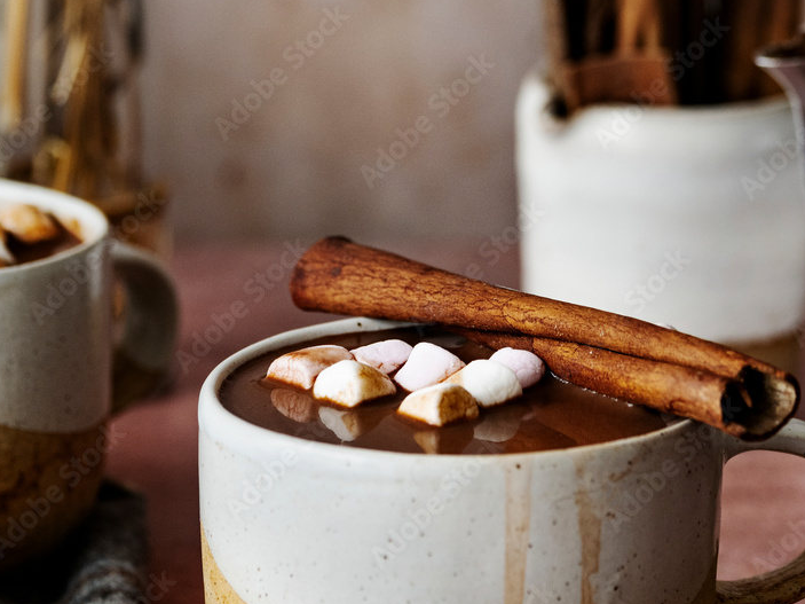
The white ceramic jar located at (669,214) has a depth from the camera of 23 in.
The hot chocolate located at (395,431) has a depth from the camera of 15 in.
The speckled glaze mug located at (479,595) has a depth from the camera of 15 in.
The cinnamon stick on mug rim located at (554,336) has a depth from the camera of 16 in.
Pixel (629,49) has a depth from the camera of 23 in.
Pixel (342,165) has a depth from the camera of 31 in.
